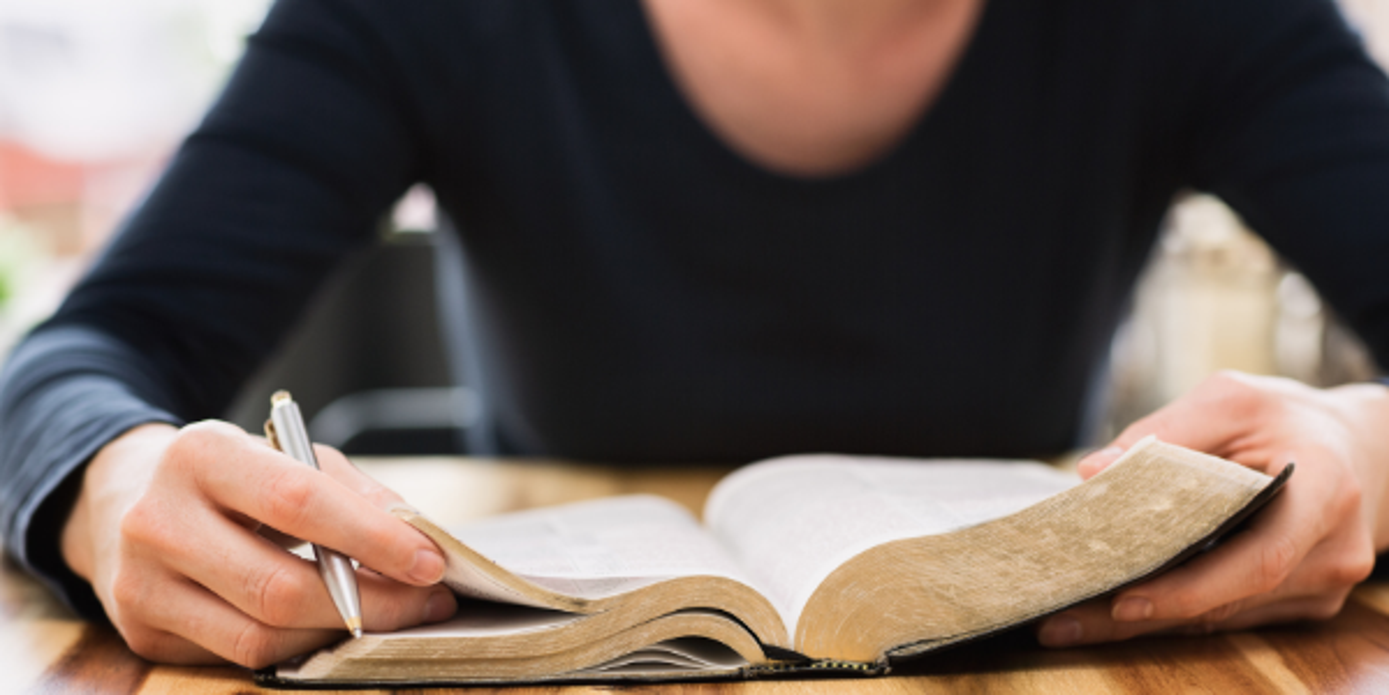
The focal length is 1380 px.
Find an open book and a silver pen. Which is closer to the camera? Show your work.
Open book: pixel (792, 571), depth ≈ 43.4 cm
Silver pen: pixel (325, 557), depth ≈ 39.0 cm
Depths: 39.0 < 43.4
Answer: silver pen
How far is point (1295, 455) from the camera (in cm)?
43.6
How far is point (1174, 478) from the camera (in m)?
0.397
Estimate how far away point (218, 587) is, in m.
0.395
